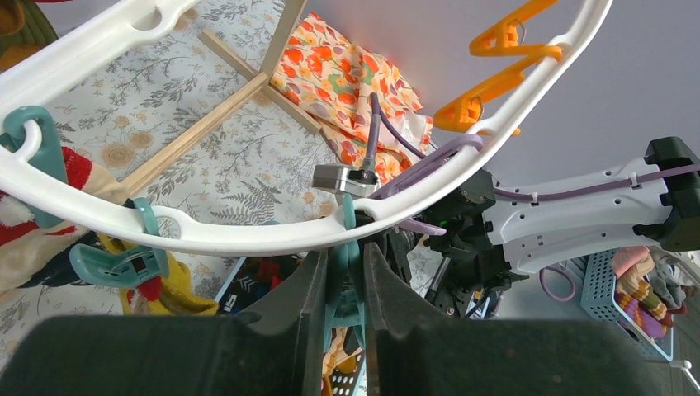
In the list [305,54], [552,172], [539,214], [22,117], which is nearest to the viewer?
[22,117]

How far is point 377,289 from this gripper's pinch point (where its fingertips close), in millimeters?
58

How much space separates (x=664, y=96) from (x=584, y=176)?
0.389 m

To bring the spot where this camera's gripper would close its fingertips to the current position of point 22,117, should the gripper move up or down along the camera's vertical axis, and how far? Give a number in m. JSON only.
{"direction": "up", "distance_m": 0.044}

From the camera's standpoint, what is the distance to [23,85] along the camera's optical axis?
106 millimetres

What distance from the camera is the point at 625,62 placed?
0.611 m

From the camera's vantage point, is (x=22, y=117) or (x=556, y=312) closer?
(x=22, y=117)

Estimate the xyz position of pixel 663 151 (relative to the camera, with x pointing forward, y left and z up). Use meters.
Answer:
(0.370, -0.328, 0.053)

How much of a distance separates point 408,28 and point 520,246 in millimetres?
514

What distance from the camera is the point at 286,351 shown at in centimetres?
4.7

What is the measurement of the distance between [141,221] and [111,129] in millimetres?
508

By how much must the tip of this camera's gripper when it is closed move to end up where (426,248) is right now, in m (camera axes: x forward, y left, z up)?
(0.554, -0.149, -0.074)

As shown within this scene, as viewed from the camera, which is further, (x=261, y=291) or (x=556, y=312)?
(x=556, y=312)

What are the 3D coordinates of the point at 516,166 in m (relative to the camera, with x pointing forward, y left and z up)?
(0.850, -0.396, 0.085)

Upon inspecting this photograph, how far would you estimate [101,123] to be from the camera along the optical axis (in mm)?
507

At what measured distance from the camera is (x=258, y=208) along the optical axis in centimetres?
57.1

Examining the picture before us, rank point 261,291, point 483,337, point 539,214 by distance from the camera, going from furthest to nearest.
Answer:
point 261,291 > point 539,214 > point 483,337

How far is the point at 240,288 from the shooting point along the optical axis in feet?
1.516

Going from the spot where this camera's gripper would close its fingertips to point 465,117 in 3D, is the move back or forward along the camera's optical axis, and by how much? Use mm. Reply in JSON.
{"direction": "forward", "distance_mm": 46}

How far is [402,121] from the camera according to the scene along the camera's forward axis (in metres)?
0.773

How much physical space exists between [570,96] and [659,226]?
397 millimetres

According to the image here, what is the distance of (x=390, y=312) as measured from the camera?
3.00 inches

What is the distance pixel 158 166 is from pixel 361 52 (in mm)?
471

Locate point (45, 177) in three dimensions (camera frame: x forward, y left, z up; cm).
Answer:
(10.3, 9.0, 0.7)

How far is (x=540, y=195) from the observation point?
0.407 meters

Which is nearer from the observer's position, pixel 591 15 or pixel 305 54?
pixel 591 15
